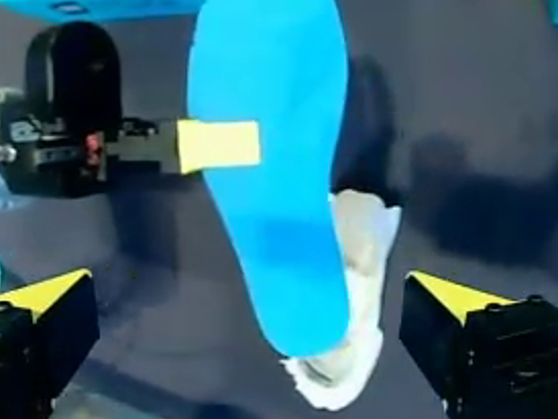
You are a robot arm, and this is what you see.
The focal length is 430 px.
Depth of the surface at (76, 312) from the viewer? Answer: 0.091 m
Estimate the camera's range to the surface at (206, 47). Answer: 0.220 m
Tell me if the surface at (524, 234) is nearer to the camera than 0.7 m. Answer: Yes
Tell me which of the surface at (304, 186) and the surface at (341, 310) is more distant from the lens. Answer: The surface at (341, 310)
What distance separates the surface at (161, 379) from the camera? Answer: 0.631 m
